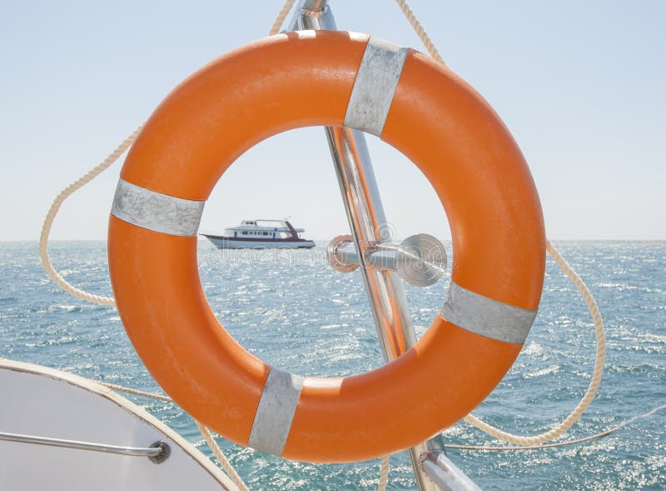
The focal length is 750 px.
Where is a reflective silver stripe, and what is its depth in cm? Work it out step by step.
Position in the image: (375, 86)
Edge pixels: (361, 130), (388, 42)
Span in pixels = √((388 − 361)² + (130 − 42)²) = 92 px
Real span ≈ 15.1 cm
Depth = focal length × real span ÷ span in pixels = 750 × 15.1 ÷ 92 = 123.1 cm
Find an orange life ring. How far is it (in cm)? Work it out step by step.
Position in the image: (405, 124)
Edge pixels: (125, 164), (528, 324)
Span in pixels = √((528 − 125)² + (324 − 164)²) = 434 px
Real span ≈ 71.4 cm
Depth = focal length × real span ÷ span in pixels = 750 × 71.4 ÷ 434 = 123.4 cm
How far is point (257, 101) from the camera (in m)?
1.240
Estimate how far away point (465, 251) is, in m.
1.270
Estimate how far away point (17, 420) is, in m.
1.464
